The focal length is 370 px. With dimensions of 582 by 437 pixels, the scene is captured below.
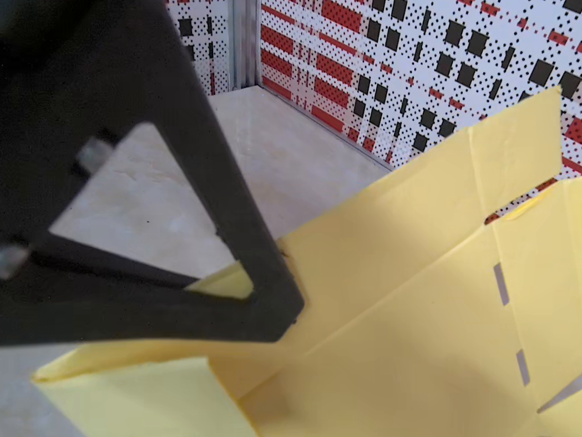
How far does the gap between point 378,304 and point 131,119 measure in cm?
9.0

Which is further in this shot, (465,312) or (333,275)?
(465,312)

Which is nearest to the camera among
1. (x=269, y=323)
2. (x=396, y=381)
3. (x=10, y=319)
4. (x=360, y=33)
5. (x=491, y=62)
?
(x=10, y=319)

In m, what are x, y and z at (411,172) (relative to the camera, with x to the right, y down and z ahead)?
(0.041, -0.014, 0.122)

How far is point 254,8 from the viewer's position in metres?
0.636

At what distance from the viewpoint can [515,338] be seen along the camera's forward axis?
0.152m

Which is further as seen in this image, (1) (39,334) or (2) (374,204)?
(2) (374,204)

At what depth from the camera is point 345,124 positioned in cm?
60.5

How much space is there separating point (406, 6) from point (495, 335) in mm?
431

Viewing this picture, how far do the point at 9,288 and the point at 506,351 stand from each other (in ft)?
0.559

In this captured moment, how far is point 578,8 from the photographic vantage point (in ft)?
1.087

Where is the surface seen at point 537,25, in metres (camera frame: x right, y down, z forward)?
(0.256, -0.188, 0.363)

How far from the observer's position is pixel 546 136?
0.138 meters

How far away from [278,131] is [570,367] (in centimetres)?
44.9

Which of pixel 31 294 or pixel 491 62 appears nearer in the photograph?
pixel 31 294

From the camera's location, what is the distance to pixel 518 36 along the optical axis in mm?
380

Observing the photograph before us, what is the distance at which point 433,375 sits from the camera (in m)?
0.138

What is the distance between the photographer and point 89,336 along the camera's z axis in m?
0.084

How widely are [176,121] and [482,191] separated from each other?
0.364 feet

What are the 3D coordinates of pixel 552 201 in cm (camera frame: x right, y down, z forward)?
(11.9, -0.8, 15.2)

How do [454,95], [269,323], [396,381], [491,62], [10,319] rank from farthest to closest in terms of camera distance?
[454,95], [491,62], [396,381], [269,323], [10,319]

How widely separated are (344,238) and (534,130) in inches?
3.54

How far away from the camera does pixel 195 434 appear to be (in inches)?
3.81
